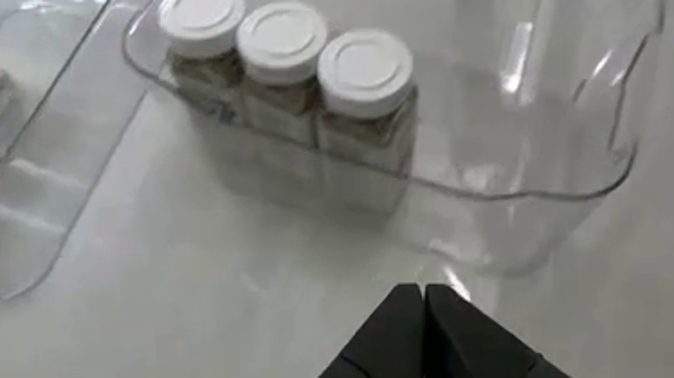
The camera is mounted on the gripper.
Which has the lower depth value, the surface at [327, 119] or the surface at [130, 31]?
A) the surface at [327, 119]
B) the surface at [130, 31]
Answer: A
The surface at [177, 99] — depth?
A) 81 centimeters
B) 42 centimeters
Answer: B
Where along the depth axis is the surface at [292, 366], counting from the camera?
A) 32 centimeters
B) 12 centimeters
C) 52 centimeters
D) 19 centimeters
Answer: A
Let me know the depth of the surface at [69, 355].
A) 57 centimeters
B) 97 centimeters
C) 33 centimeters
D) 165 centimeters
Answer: C
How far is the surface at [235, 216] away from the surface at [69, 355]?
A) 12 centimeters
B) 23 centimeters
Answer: A
